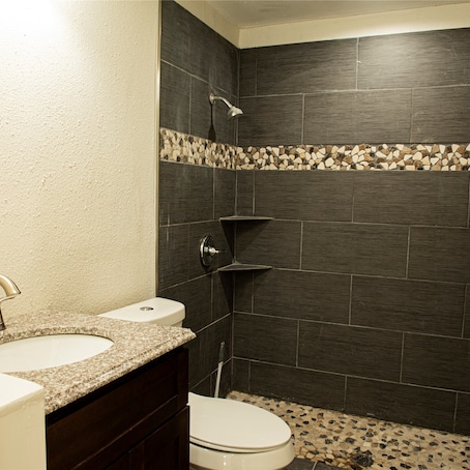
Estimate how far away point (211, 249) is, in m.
2.617
